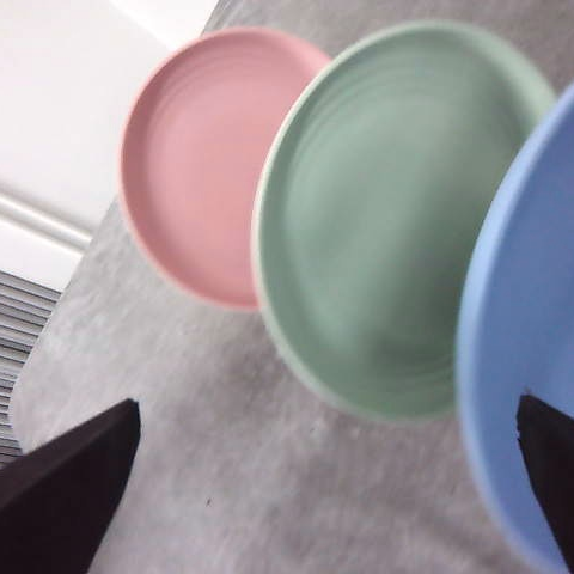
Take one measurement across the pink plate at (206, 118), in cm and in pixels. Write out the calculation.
Real size ≈ 18.0 cm
Edges: (173, 278), (246, 28)
Size in the image = √((246 − 173)² + (278 − 28)²) = 260 px
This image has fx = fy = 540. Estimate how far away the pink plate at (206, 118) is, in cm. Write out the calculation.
Depth = focal length × real size ÷ size in the image = 540 × 18.0 ÷ 260 = 37.4 cm
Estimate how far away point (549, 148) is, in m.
0.158
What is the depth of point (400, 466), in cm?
35.5
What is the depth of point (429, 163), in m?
0.287
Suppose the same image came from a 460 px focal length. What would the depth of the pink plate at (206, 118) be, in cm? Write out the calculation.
Depth = focal length × real size ÷ size in the image = 460 × 18.0 ÷ 260 = 31.8 cm
